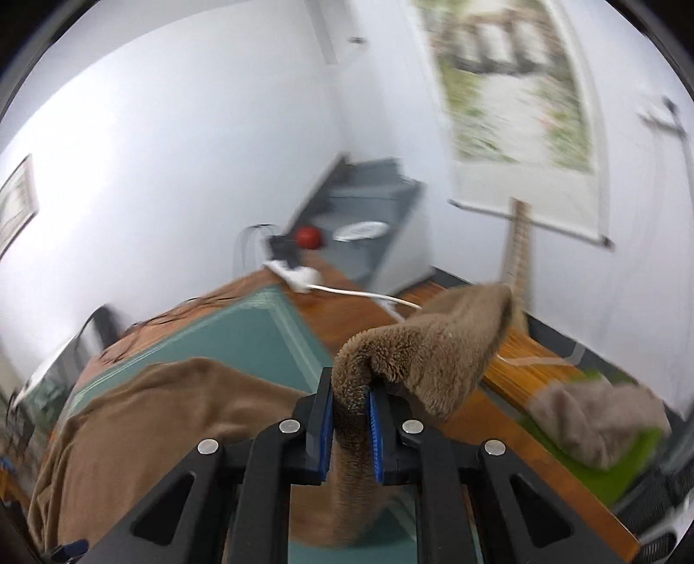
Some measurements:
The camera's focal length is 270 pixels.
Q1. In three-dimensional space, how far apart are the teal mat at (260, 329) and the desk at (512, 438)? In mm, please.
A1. 440 millimeters

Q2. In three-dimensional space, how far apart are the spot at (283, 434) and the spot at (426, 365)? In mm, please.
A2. 59 millimeters

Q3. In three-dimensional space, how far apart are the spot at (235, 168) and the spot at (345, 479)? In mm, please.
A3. 2178 millimeters

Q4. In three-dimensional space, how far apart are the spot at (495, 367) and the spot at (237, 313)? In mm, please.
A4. 635 millimeters

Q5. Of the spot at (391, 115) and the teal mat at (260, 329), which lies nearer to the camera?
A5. The teal mat at (260, 329)

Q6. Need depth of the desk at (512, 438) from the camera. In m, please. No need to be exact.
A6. 0.20 meters

